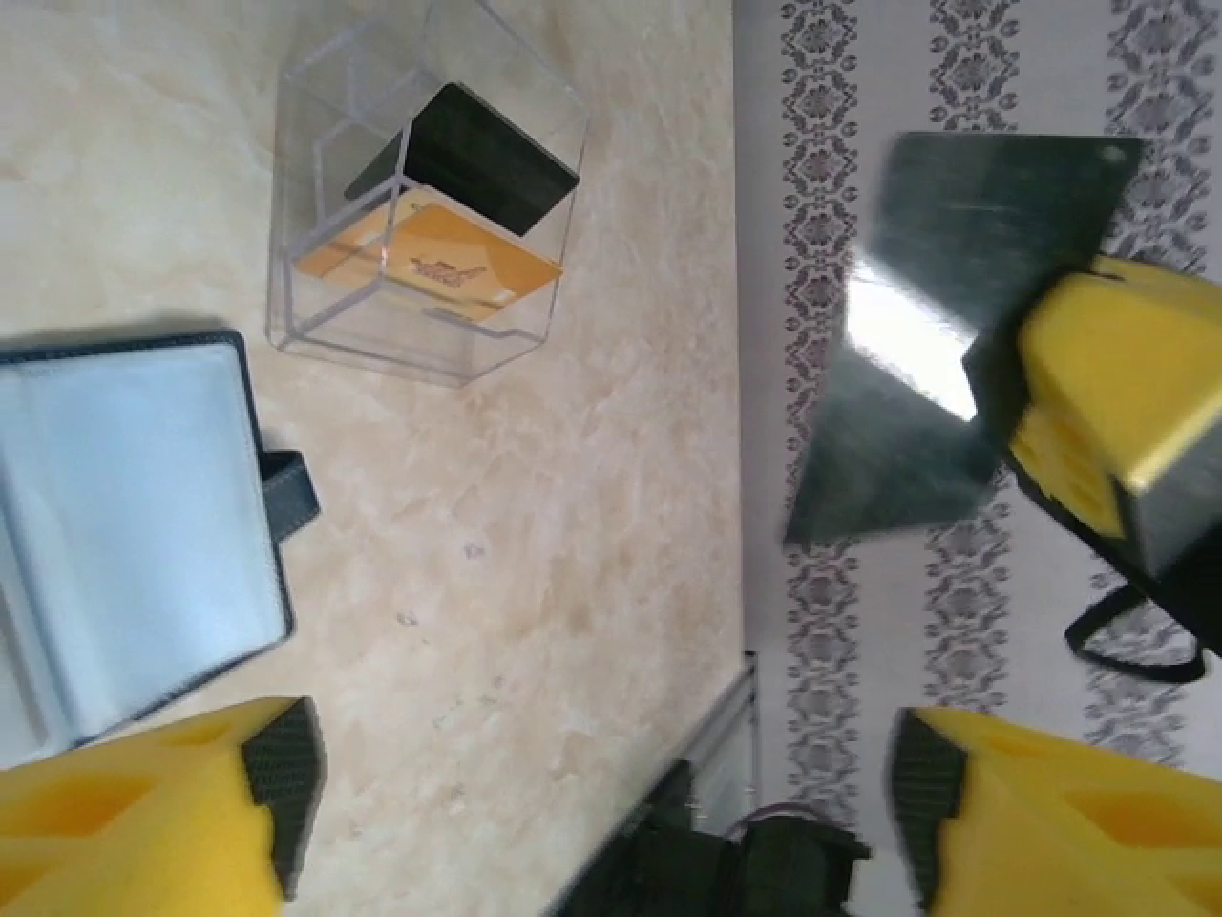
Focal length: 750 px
If the picture were reflected across its vertical centre line, is the glossy dark grey card at <936, 344> then to the left or right of the orange-gold credit card at <430, 256>?
Answer:
left
Suppose a straight sweep across the picture passes the glossy dark grey card at <936, 344> and then the orange-gold credit card at <430, 256>. Does it end on the right or left side?
Answer:
left
Trimming the image upward from its lower edge, which of the black card at <478, 153> or the glossy dark grey card at <936, 344> is the last to be trimmed off?
Answer:
the black card
When painting this scene from back to front, would the glossy dark grey card at <936, 344> be painted after the orange-gold credit card at <430, 256>?
Answer:
yes
